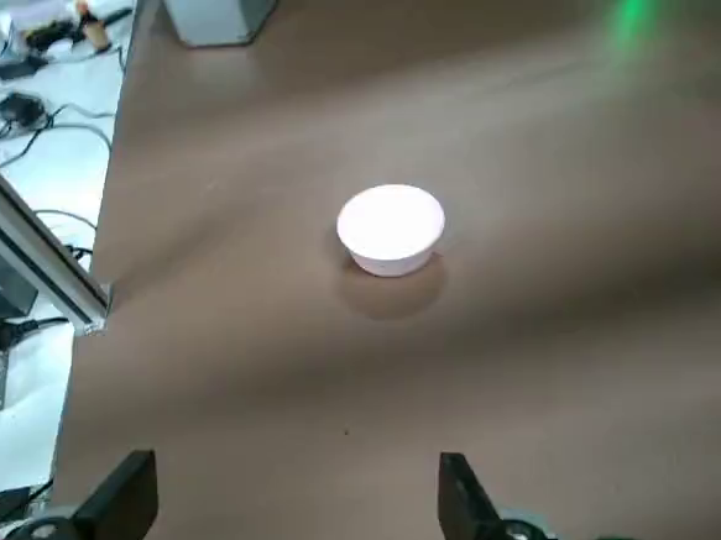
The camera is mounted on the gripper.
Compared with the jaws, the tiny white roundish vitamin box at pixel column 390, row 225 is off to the right.
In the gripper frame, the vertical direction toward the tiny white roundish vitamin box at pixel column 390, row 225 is up.
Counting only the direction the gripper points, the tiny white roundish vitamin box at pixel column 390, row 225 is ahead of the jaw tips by 41 cm.
